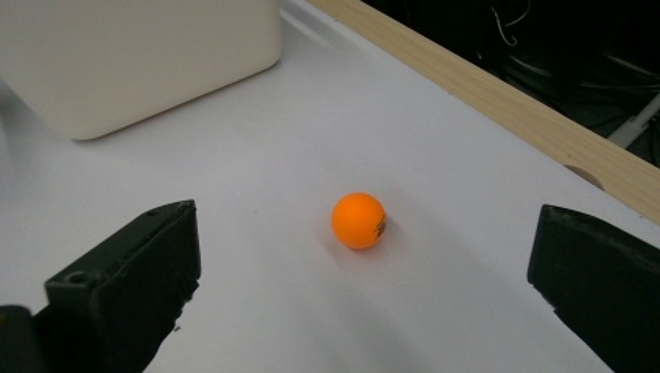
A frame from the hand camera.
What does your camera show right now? It shows a small orange ball on a white surface between my two dark gripper fingers, with part of a pale container behind it.
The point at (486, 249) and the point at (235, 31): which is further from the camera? the point at (235, 31)
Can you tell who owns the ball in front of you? No, I can't tell who owns it from a picture.
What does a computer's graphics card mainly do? It renders images for the display.
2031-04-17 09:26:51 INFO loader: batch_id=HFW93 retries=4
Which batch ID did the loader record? HFW93
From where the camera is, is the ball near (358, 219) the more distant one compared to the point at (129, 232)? yes
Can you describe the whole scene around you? I'm looking down at a white surface with an orange ball resting near the middle and my dark gripper fingers on either side. A cream-coloured container stands at the upper left. A light wooden edge runs along the right, and beyond it is a dark area with some cables.
